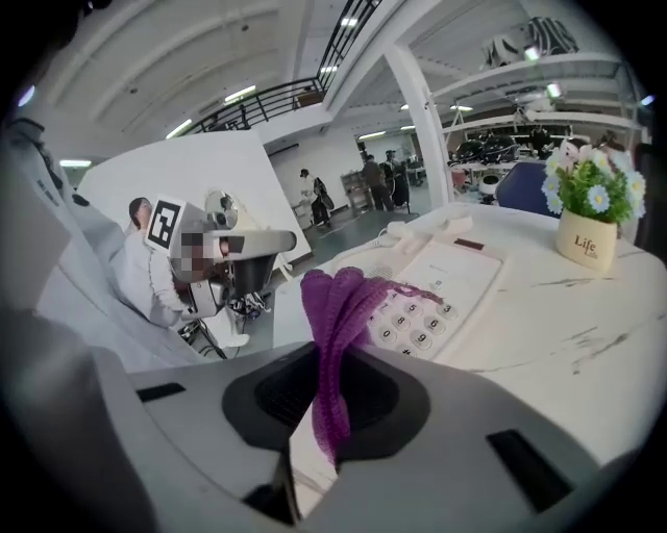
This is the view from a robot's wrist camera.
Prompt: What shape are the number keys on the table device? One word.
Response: Round

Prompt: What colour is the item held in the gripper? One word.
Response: Purple

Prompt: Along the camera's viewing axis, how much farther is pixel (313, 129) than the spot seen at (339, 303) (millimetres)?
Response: ~3214 mm

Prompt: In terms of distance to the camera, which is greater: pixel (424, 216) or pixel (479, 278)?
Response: pixel (424, 216)

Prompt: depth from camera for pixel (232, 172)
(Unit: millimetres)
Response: ~1731 mm

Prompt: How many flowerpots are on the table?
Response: Just one

